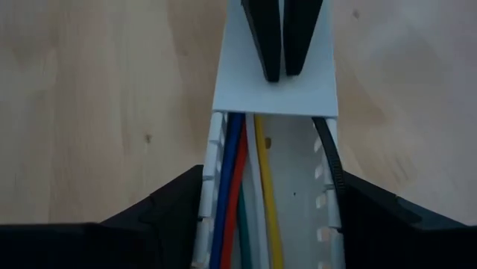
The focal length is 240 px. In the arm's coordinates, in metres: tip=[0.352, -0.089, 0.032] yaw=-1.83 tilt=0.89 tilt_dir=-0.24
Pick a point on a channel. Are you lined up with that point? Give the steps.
Channel: at (297, 213)
Going straight down, the gripper lands at: (262, 189)
Offset right in the image: about 0.017 m
Offset up in the image: about -0.011 m
Image right, in the arm's axes = (cos(yaw), sin(yaw)) = (cos(-1.83), sin(-1.83)) = (-0.256, -0.967)
Image up, in the arm's axes = (-sin(yaw), cos(yaw)) = (0.967, -0.256)
Move = offset right * image right + offset up * image up = 0.017 * (-0.256, -0.967) + (-0.011) * (0.967, -0.256) = (-0.015, -0.014) m
New position = tip + move = (0.352, -0.089) + (-0.015, -0.014) = (0.337, -0.103) m
Length of the move = sqrt((-0.015)^2 + (-0.014)^2) = 0.021 m
Lined up (within 0.02 m)? 0.021 >= 0.02, so no
